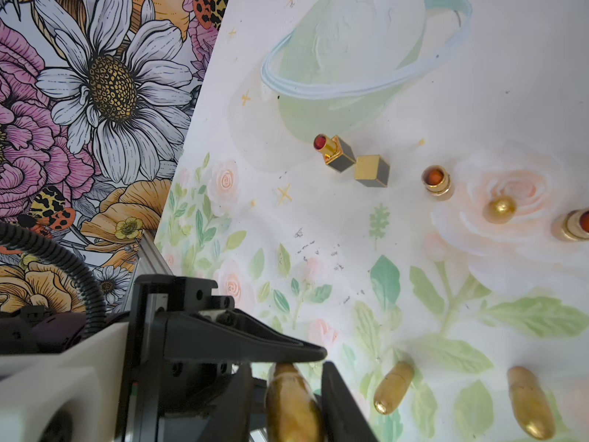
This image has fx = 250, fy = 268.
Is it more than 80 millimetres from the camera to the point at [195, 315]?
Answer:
yes
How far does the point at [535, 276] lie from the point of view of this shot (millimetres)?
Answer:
Depth: 202 millimetres.
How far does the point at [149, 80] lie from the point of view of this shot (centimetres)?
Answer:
It's about 49.4 centimetres away.
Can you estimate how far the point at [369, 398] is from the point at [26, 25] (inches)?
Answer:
Estimated: 26.1 inches.
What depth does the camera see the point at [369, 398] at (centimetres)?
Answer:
26.7 centimetres or so.
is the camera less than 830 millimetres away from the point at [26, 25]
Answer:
yes
